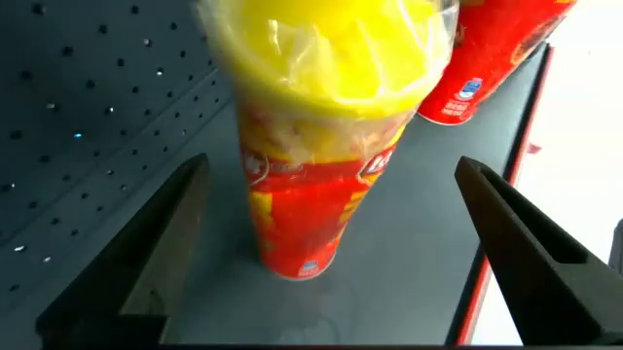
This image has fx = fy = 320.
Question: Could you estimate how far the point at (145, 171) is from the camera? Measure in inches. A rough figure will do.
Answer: 11

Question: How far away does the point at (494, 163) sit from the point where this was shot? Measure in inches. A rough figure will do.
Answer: 13

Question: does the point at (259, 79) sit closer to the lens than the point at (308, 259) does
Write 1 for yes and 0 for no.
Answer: 1

